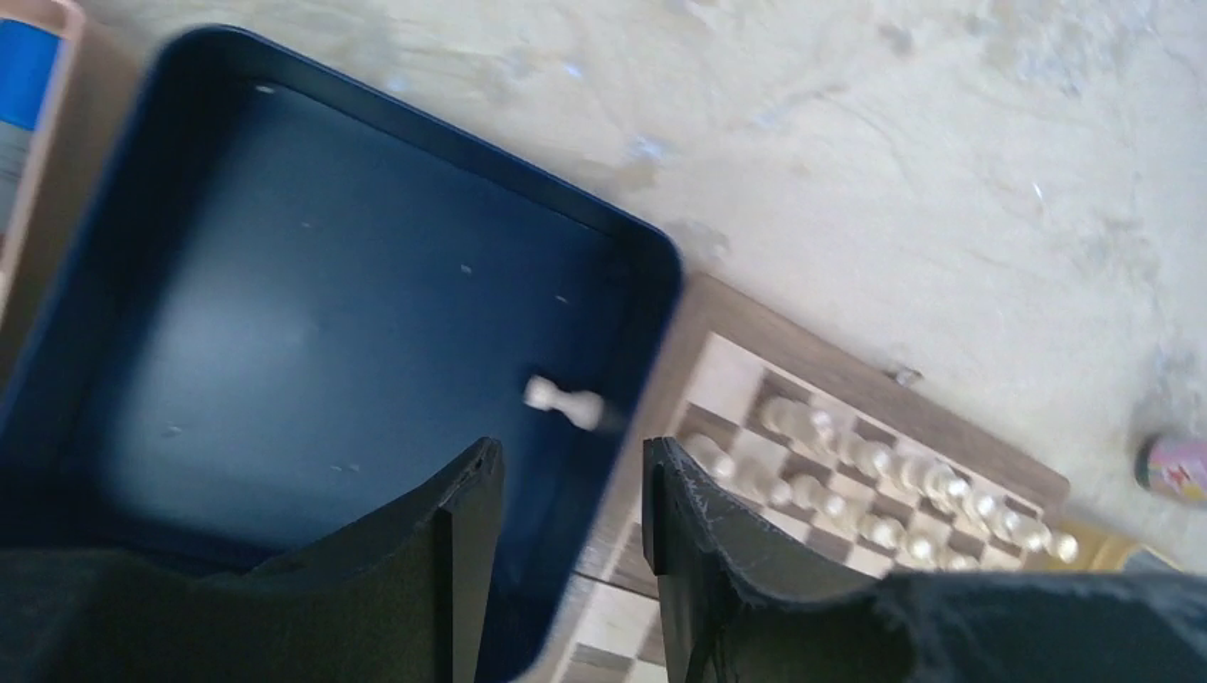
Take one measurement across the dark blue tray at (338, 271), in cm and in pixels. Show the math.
Real span ≈ 18.8 cm
Edges: (66, 265), (603, 486)
Span in pixels = sqrt((603 - 66)^2 + (486 - 265)^2) = 581 px
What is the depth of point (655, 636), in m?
0.283
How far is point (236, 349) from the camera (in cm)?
23.6
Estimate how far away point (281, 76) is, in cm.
21.8
